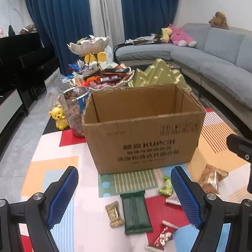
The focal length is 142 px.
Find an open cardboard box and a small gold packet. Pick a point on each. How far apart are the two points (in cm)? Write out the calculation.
Open cardboard box: pixel (144, 133), depth ≈ 24.6 cm
Small gold packet: pixel (114, 213), depth ≈ 24.1 cm
Gap across the image ≈ 16.6 cm
Depth gap = 24.6 - 24.1 = 0.5 cm
Distance = sqrt(gap across the image^2 + depth gap^2) = sqrt(16.6^2 + 0.5^2) = 16.6 cm
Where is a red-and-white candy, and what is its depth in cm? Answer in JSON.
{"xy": [159, 241], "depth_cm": 18.2}
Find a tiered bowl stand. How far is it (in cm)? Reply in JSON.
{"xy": [89, 47], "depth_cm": 49.0}
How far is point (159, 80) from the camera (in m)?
0.405
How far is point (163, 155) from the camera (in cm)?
29.1
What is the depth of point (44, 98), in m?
1.817
